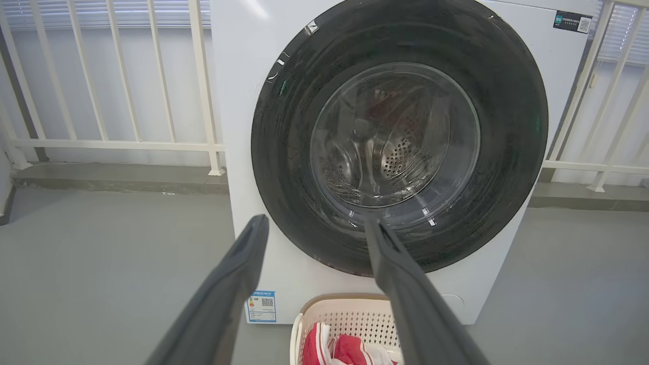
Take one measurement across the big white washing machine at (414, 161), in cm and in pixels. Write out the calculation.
Actual span ≈ 50.9 cm
Opposite edges: (226, 161), (541, 161)
Apparent span = 541 − 226 = 315 px
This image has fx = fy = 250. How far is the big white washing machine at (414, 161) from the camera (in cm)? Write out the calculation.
Distance from the camera = focal length × actual span / apparent span = 250 × 50.9 / 315 = 40.4 cm
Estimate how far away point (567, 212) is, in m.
1.161
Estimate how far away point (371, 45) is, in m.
0.338
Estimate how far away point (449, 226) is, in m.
0.452
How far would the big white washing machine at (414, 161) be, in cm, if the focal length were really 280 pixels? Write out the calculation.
Distance from the camera = focal length × actual span / apparent span = 280 × 50.9 / 315 = 45.2 cm
